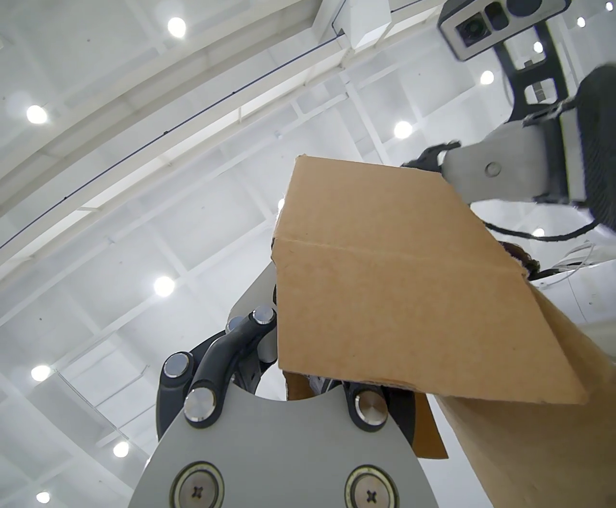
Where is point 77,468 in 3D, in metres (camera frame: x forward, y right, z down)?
(3.530, -3.875, 3.871)

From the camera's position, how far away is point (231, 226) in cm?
397.2

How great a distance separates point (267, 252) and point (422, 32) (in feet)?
14.074

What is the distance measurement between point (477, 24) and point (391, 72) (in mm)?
4370

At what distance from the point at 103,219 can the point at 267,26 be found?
390.8 centimetres

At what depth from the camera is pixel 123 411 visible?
397.1 centimetres

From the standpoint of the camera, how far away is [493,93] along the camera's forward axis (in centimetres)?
339.9

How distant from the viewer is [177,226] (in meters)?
3.884

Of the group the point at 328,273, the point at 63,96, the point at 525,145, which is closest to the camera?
the point at 328,273

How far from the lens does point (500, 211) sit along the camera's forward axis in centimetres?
369.4

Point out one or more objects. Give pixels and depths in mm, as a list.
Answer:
- carton (385, 298): 68 mm

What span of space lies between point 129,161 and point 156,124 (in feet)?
2.374

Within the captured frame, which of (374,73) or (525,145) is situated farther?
(374,73)

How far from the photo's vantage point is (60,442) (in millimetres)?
3433

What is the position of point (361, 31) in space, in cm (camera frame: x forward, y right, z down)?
(269.8, 78.1, -268.9)

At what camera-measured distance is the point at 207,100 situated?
10.795 feet

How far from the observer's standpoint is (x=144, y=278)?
12.892ft
